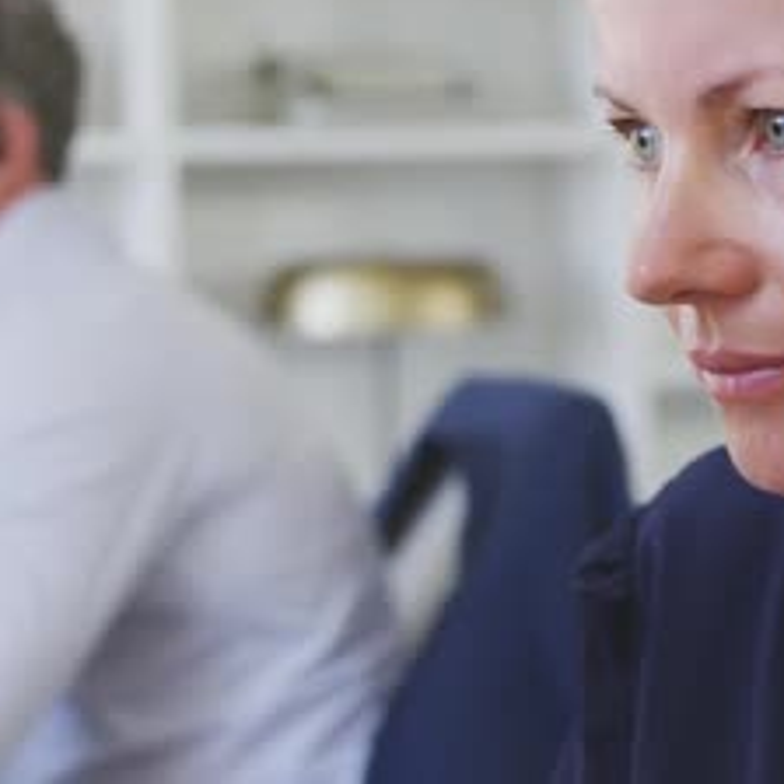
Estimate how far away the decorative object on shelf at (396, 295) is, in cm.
408.6
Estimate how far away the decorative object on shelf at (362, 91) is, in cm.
414.1
